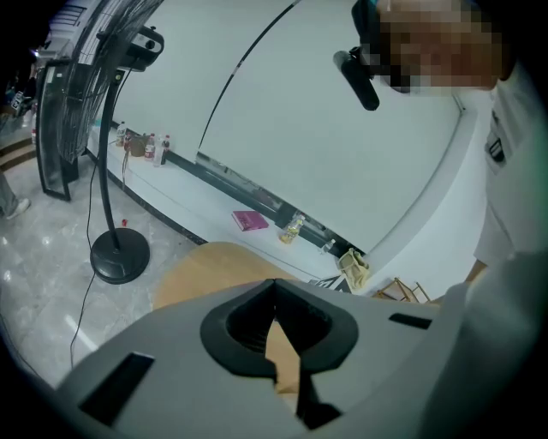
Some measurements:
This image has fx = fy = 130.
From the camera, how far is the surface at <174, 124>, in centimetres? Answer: 70.5
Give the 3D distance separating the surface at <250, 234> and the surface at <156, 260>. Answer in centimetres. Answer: 68.4
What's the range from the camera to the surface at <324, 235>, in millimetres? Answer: 1208
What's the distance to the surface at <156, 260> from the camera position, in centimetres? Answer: 67.3
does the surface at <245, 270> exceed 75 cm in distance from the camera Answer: No
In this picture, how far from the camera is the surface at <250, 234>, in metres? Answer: 0.835
